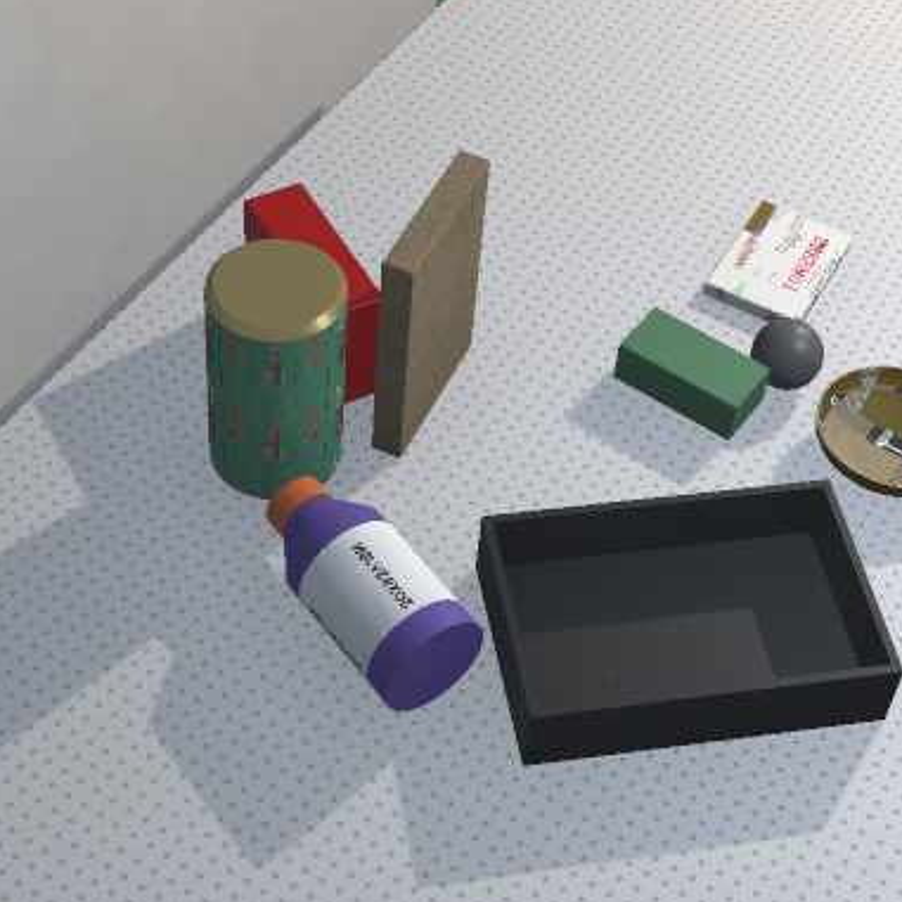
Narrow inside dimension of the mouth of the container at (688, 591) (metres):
0.103 m
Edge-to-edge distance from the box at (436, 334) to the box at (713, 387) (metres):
0.077 m
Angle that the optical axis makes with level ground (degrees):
50°
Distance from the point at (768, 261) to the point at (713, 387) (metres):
0.118 m
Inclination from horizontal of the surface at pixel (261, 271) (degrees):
0°
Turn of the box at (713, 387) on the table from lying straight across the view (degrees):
36°
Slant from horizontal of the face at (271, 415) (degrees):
90°
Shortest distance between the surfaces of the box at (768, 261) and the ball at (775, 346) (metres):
0.016 m
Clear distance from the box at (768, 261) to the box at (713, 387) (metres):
0.047 m
